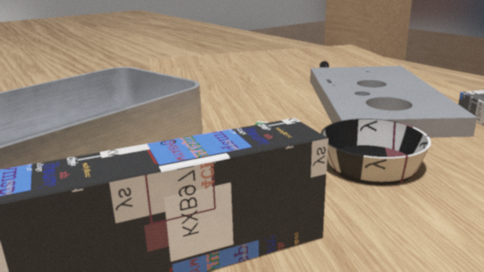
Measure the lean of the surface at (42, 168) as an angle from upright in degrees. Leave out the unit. 90
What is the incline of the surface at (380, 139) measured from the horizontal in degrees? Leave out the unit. 70
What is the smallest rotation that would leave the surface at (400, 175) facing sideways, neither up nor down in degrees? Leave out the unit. 20
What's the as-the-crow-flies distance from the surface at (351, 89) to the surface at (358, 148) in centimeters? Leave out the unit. 12.8
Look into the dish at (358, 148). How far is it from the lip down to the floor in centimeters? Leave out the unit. 2.1
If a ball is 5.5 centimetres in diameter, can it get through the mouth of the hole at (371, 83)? No
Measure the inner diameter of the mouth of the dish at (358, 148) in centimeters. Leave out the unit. 7.8
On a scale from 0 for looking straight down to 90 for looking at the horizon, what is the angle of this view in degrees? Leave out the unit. 68
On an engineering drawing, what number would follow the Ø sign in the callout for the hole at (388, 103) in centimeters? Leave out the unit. 4.4
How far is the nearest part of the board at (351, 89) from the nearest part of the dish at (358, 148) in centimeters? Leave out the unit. 1.5
